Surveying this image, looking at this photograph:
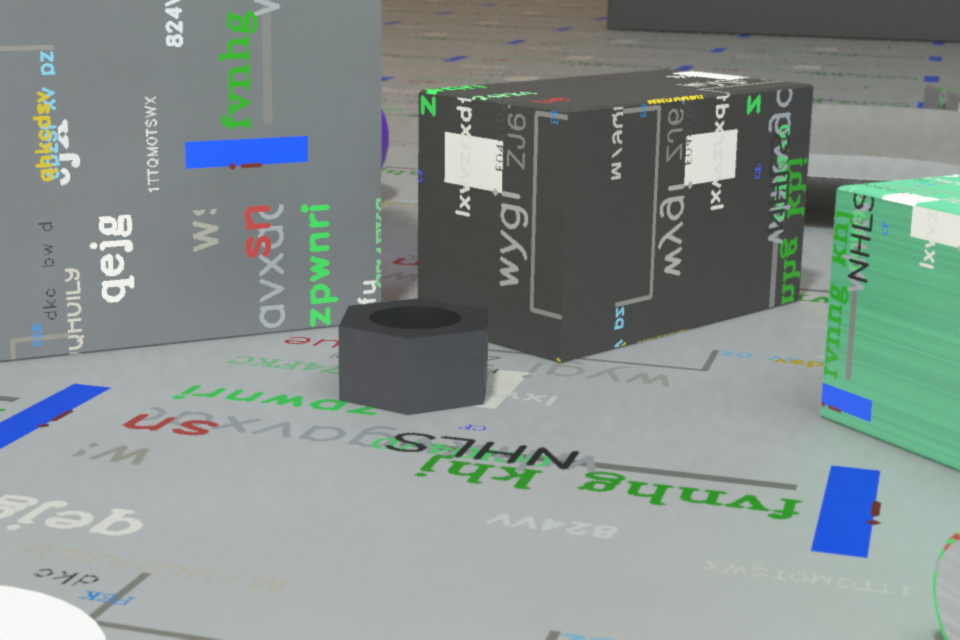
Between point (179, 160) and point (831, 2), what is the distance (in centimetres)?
133.9

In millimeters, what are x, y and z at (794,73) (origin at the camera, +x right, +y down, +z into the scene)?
(260, -204, 1315)

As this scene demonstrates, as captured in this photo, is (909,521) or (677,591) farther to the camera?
(909,521)

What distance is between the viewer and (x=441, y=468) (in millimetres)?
371

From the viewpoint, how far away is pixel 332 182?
0.482 metres

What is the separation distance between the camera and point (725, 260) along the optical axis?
1.650 ft

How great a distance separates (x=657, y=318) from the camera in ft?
1.590

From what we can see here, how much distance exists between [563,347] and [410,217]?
22.8cm

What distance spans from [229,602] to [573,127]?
194 millimetres

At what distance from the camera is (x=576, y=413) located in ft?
1.355

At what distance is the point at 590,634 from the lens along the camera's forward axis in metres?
0.287

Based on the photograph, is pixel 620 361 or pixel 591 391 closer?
pixel 591 391

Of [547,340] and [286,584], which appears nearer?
[286,584]

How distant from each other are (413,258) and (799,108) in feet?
0.516

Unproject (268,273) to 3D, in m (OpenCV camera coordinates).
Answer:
(-0.064, -0.014, 0.480)

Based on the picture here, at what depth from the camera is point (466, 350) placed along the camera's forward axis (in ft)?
1.354

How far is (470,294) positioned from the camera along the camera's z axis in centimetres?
48.1
